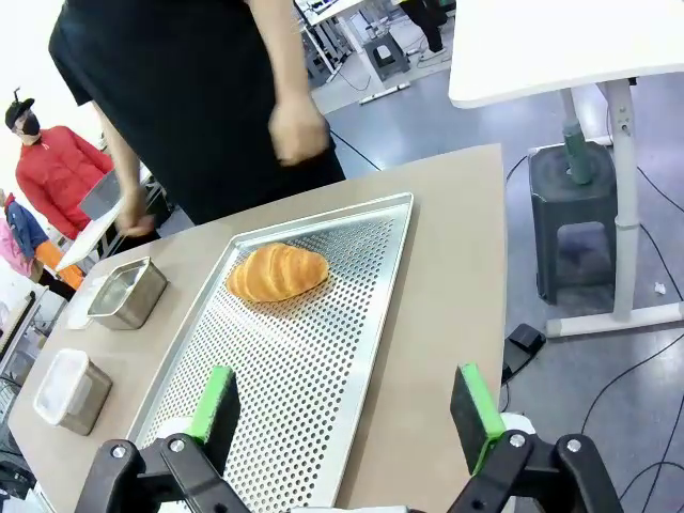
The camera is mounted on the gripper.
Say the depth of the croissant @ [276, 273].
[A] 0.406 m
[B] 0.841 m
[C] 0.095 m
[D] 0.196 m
A
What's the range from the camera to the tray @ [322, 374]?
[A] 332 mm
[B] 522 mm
A
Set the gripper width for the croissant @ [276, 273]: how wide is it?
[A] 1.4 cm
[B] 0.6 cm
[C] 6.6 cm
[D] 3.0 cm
C
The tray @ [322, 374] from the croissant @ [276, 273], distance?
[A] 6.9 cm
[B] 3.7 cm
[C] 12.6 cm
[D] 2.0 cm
C
